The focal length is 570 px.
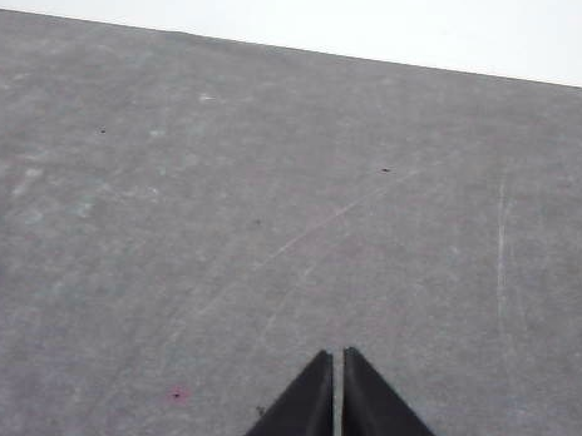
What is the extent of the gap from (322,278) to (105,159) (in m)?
0.198

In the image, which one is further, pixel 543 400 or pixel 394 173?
pixel 394 173

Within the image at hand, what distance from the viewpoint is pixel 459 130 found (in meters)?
0.534

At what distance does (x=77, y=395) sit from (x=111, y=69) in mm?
411

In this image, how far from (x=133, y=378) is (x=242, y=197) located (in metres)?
0.169

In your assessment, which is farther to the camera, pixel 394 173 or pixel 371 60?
pixel 371 60

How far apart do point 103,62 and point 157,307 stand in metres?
0.383

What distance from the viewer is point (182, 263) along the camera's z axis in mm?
331

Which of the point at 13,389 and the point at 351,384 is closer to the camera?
the point at 351,384

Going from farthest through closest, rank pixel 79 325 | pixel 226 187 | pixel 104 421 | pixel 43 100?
1. pixel 43 100
2. pixel 226 187
3. pixel 79 325
4. pixel 104 421

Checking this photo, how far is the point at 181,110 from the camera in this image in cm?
51.4

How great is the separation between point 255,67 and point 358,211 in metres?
0.298

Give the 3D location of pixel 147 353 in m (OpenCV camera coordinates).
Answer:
(-0.067, 0.064, 0.272)

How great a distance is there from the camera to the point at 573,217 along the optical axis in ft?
1.349

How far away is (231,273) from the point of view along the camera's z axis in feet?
1.070

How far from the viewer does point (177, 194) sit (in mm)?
395

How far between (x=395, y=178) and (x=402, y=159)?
0.034 m

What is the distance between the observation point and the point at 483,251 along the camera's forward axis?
1.197 feet

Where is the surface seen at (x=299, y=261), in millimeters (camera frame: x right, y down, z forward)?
(5, 26, 342)

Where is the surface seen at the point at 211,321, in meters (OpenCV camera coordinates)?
(-0.041, 0.053, 0.293)

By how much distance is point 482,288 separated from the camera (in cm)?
33.1

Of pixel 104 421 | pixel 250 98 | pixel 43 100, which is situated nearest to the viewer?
pixel 104 421

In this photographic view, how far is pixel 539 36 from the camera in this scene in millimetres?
655
